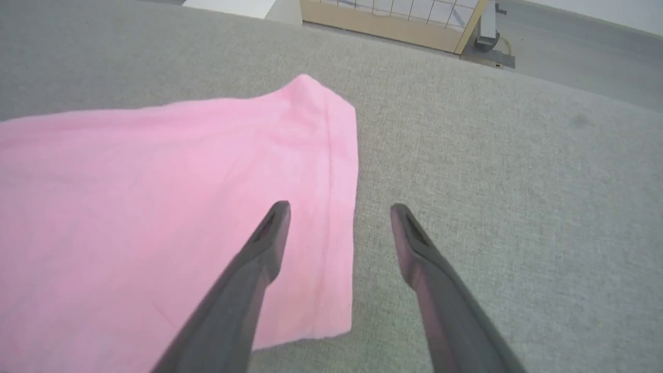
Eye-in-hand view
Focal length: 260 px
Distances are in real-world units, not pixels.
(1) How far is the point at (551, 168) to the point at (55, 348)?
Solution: About 32.6 centimeters
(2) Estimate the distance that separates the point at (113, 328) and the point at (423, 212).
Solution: About 19.0 centimeters
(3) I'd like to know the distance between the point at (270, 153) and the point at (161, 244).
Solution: About 8.5 centimeters
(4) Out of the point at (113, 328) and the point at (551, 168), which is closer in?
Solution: The point at (113, 328)
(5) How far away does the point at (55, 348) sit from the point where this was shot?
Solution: About 12.7 centimeters
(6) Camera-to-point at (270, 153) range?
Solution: About 17.0 centimeters
